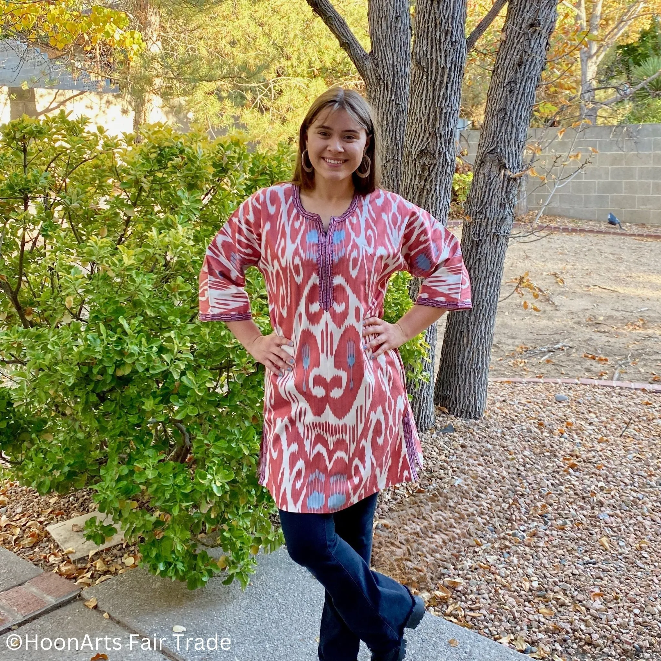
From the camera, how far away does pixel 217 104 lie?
12680mm

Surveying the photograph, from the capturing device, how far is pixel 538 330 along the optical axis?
8.12 m

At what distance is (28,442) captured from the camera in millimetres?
3102

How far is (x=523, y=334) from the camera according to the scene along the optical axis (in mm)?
7969

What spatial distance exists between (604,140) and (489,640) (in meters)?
13.9

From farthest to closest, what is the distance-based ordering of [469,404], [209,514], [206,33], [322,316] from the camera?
[206,33], [469,404], [209,514], [322,316]

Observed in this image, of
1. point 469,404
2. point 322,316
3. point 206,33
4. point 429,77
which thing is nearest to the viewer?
point 322,316

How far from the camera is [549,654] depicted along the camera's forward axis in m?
2.67

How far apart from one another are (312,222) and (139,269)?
1.11 m

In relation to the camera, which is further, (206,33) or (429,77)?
(206,33)

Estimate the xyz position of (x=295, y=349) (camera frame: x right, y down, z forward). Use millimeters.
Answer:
(-100, 55, 2066)

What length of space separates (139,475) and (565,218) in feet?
47.3

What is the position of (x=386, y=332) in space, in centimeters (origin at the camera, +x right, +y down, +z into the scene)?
(16, 1, 211)

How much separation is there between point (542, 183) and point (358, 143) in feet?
10.3

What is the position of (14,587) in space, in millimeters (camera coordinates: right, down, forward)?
(-1276, 1037, 2934)

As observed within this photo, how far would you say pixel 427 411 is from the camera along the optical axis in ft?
14.9

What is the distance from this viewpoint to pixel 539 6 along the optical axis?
14.1ft

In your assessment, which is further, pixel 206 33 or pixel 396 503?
pixel 206 33

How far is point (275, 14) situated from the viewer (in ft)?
41.8

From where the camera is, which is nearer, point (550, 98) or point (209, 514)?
point (209, 514)

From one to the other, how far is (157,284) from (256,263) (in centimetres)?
84

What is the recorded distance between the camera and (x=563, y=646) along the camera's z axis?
2715mm

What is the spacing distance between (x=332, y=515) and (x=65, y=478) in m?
1.27
